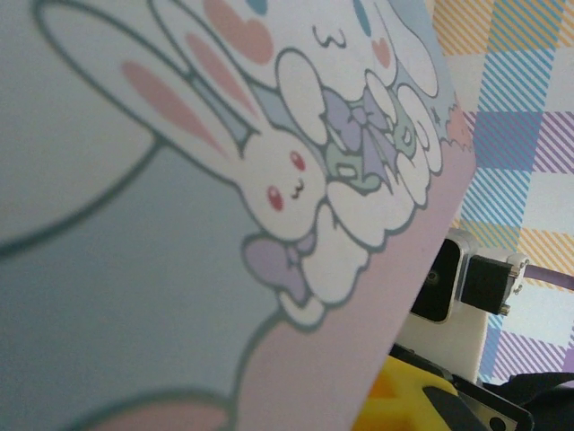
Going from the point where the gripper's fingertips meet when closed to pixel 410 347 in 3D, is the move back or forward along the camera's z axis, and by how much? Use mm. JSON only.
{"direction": "forward", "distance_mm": 87}

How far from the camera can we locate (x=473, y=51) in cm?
55.3

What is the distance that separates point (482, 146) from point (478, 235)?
0.479 feet

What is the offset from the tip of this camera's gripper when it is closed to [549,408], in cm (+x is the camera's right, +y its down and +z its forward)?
(14.5, 6.9, 9.7)

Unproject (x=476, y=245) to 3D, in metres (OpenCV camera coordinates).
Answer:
(0.091, 0.013, 0.163)

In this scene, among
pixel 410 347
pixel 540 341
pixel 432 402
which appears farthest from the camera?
pixel 540 341

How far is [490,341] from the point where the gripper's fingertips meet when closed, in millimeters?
637

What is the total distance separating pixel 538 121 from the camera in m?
0.52

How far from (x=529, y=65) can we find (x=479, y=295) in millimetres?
524

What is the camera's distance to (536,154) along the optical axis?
20.76 inches

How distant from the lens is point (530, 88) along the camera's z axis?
521 millimetres

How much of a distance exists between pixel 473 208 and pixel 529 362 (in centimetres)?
26.4

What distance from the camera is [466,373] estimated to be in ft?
0.55

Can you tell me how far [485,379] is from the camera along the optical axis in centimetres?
60.4

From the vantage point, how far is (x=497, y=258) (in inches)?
6.41

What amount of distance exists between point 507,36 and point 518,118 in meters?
0.12

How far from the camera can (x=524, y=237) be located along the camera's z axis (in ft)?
1.80

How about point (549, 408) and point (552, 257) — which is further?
point (552, 257)

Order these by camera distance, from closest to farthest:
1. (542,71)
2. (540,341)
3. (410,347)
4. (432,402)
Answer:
(432,402), (410,347), (542,71), (540,341)

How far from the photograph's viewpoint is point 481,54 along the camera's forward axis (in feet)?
1.80

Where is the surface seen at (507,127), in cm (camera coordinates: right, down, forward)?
(35.0, -13.8, 54.2)

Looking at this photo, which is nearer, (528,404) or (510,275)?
(510,275)

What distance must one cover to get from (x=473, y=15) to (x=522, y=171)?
256 millimetres

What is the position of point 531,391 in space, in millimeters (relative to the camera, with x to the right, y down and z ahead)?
(145, 101, 203)

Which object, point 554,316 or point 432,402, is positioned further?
point 554,316

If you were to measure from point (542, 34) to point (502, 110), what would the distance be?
0.365ft

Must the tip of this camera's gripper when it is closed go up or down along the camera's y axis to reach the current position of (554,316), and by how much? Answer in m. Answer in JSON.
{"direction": "down", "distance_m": 0.120}
